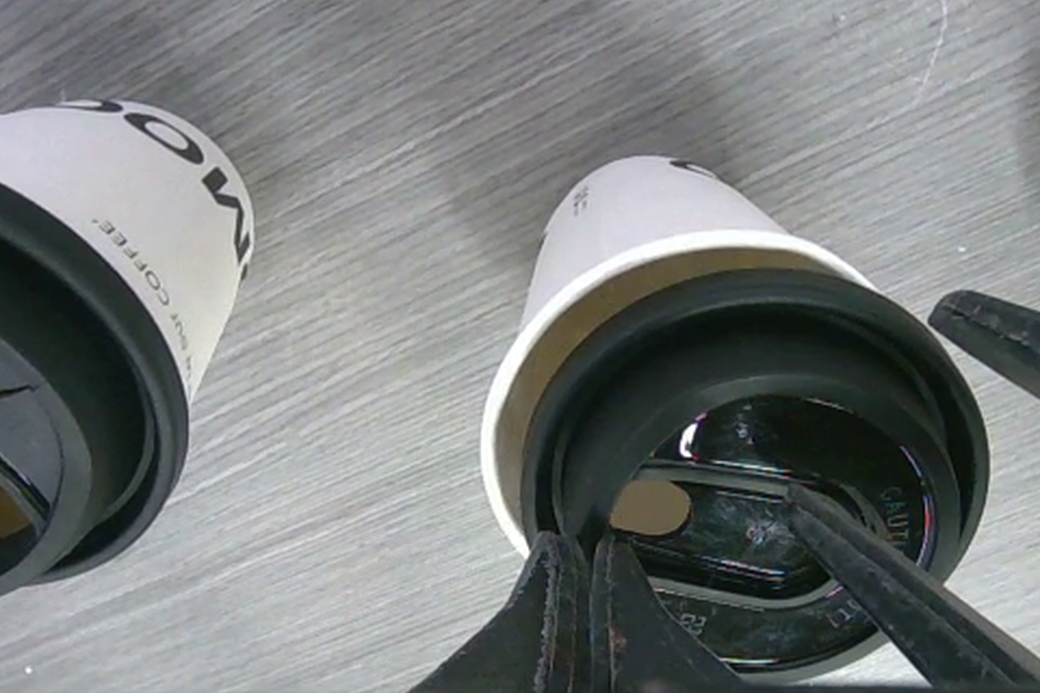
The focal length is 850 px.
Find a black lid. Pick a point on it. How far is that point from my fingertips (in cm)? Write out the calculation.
Where the fingertips would meet: at (587, 552), depth ≈ 14.9 cm
Black lid: at (44, 453), depth ≈ 14.7 cm
Ahead = object depth − fingertip depth = 14.7 − 14.9 = -0.2 cm
Right of the fingertips ≈ -9.5 cm
Down from the fingertips ≈ -1.7 cm
Total distance = √(ahead² + right² + down²) = √((-0.2)² + (-9.5)² + (-1.7)²) = 9.7 cm
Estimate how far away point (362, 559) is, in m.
0.320
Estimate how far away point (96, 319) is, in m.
0.149
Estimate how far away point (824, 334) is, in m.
0.133
